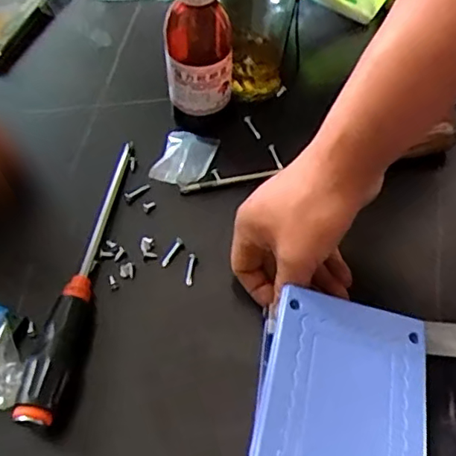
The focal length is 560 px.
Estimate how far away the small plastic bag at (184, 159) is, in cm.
48.8
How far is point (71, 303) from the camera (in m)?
0.402
